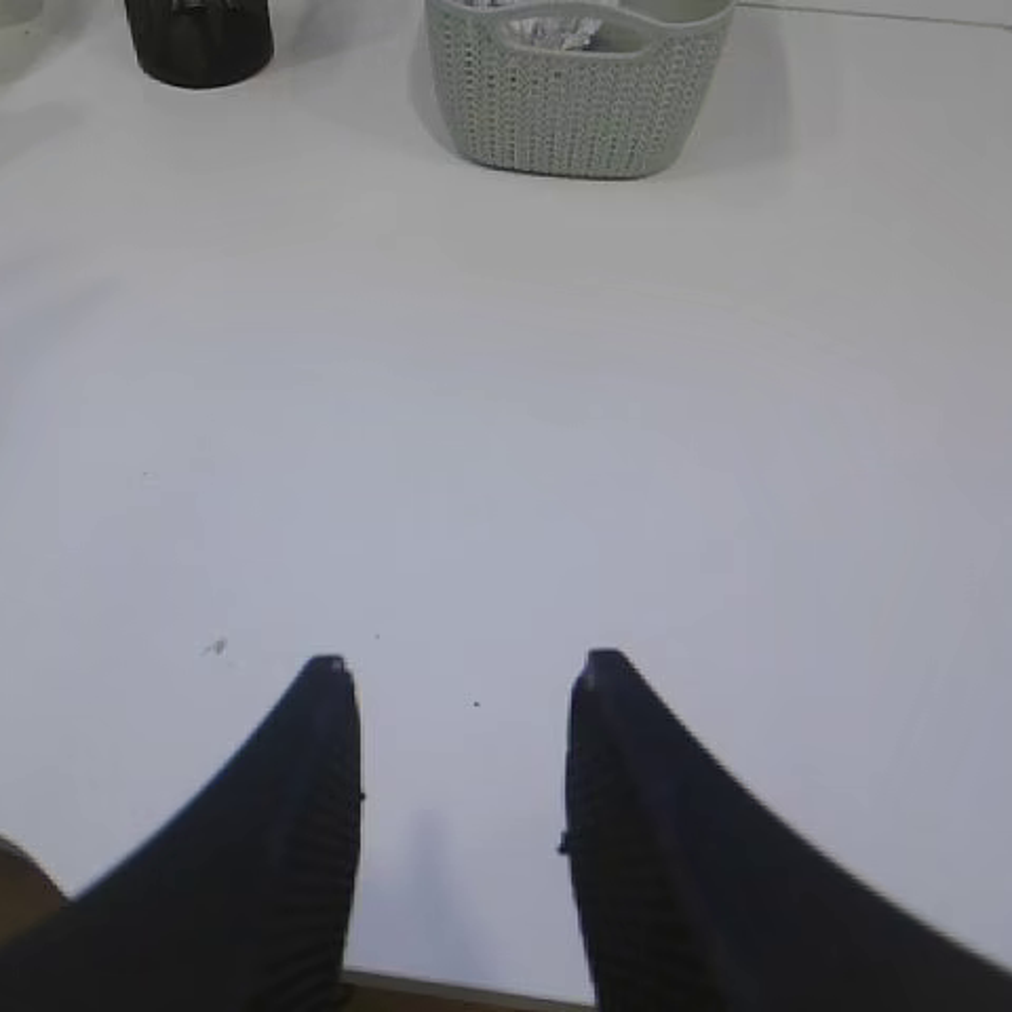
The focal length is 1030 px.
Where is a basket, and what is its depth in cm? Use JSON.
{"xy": [606, 110], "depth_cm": 50.3}
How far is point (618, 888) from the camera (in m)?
0.092
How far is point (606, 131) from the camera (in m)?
0.514
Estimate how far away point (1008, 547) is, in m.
0.400
